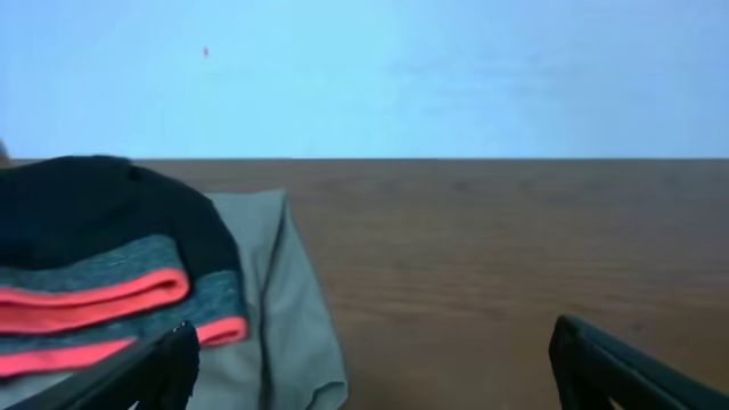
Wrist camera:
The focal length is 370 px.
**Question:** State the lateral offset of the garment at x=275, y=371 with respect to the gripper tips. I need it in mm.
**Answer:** 65 millimetres left

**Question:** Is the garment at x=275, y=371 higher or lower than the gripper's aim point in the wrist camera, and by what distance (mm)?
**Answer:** 149 millimetres down

